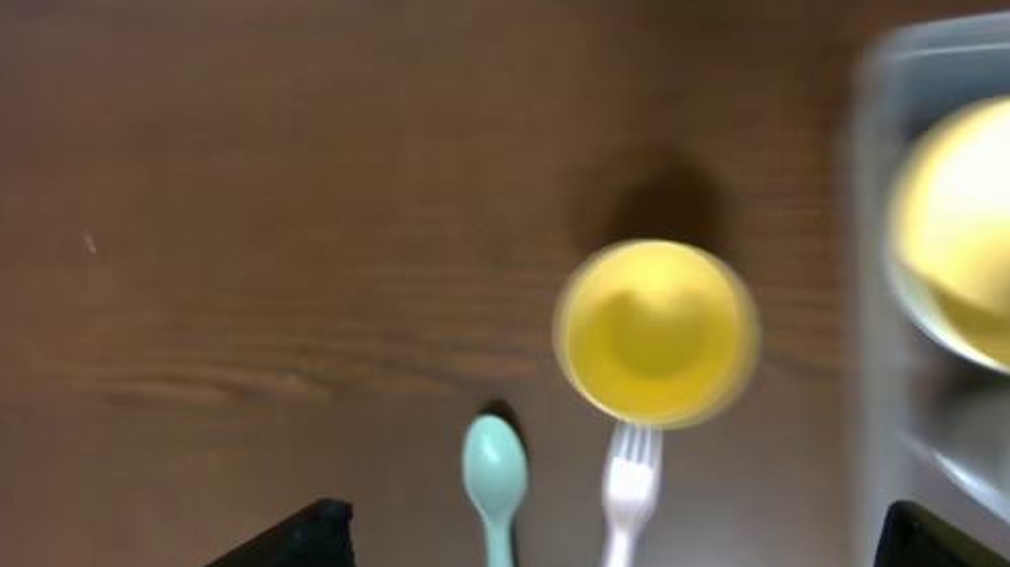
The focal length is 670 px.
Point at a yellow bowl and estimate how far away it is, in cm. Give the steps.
Position in the image: (653, 325)
Edges: (638, 420), (674, 242)
Span in pixels = √((674 - 638)² + (420 - 242)²) = 182 px
Real span ≈ 7.5 cm
Distance from the camera = focal length × real span / span in pixels = 670 × 7.5 / 182 = 27.6 cm
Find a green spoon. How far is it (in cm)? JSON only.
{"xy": [494, 474], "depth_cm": 35.1}
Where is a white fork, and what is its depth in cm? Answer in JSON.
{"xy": [631, 484], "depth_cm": 34.8}
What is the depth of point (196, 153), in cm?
38.1
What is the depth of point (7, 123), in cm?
39.1
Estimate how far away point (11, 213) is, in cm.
38.8
